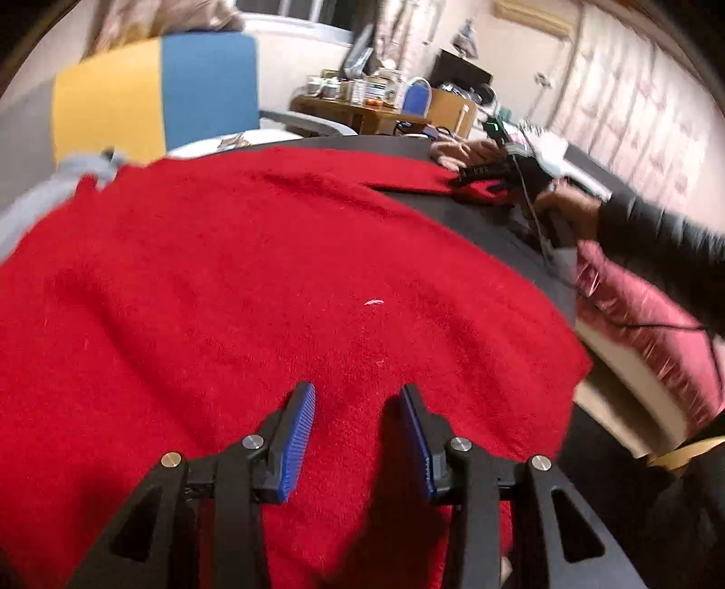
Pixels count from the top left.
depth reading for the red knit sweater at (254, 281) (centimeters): 15.2
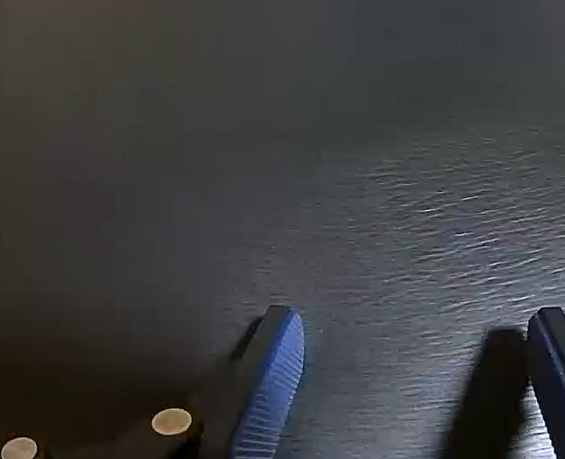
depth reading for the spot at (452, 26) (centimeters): 17.8
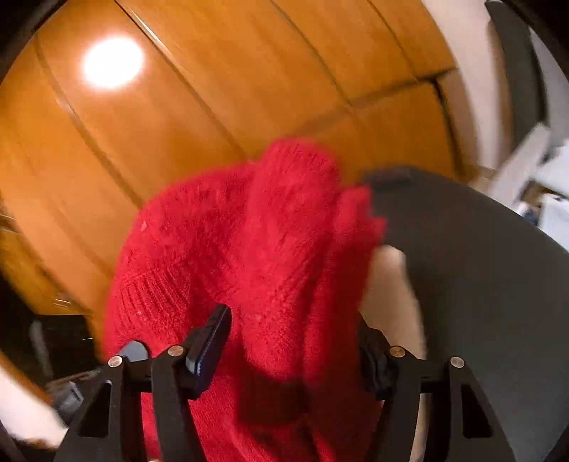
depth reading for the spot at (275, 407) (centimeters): 9.5
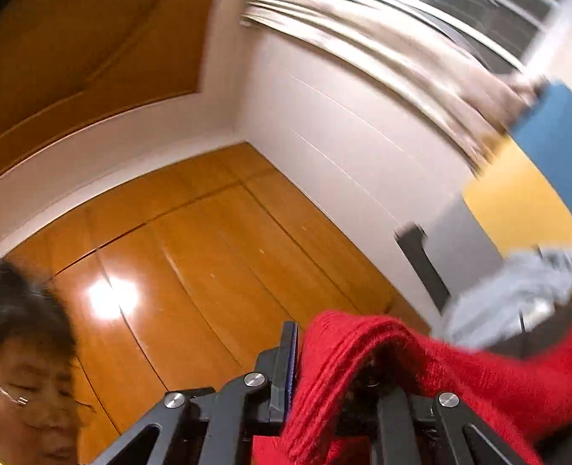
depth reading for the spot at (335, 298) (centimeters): 160.0
